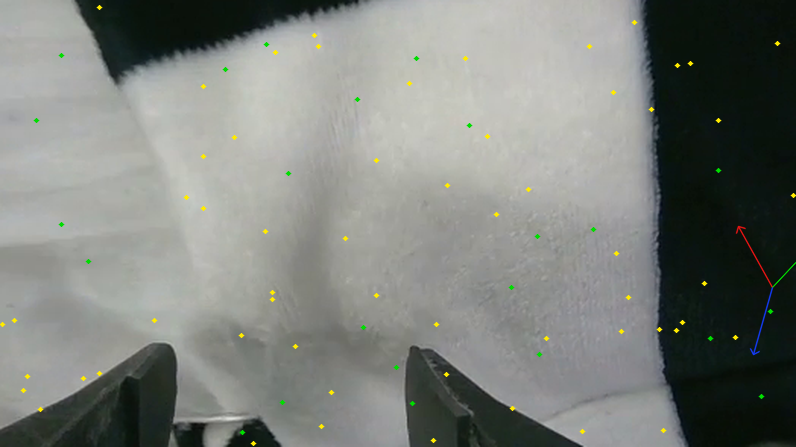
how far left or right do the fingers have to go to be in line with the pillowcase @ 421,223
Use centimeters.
right by 2.9 cm

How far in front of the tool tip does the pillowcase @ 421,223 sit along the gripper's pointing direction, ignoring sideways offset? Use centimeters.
around 2.4 cm

